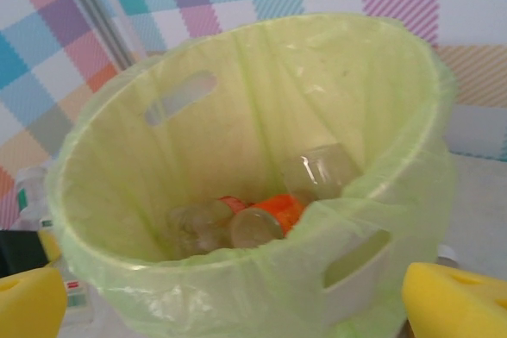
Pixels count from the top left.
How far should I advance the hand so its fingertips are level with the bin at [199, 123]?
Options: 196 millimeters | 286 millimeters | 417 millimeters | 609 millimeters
286 millimeters
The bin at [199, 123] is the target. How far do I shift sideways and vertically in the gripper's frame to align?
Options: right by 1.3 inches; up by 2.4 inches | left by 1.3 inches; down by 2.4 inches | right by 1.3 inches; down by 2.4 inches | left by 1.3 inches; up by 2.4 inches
left by 1.3 inches; down by 2.4 inches
